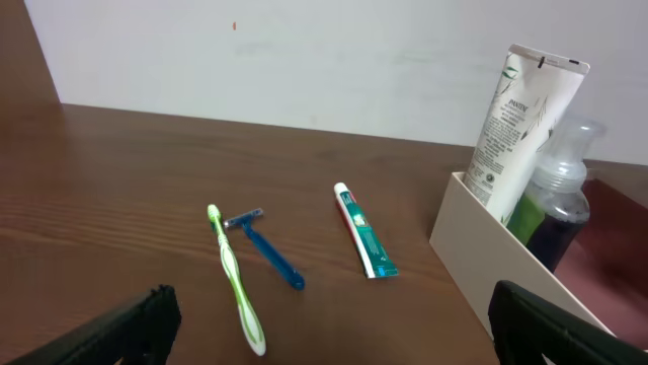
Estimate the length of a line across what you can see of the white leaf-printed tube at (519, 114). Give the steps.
Physical size ≈ 12.5 cm
Edges: (475, 196), (551, 55)
Size in pixels = √((551 - 475)² + (196 - 55)²) = 160 px
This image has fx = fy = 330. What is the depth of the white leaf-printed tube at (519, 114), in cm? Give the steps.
Distance from the camera = focal length · physical size / size in pixels = 330 · 12.5 / 160 = 25.8 cm
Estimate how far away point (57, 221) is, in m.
0.353
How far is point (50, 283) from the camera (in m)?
0.286
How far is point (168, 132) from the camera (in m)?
0.563
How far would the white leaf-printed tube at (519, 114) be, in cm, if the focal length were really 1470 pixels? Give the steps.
Distance from the camera = focal length · physical size / size in pixels = 1470 · 12.5 / 160 = 114.8 cm
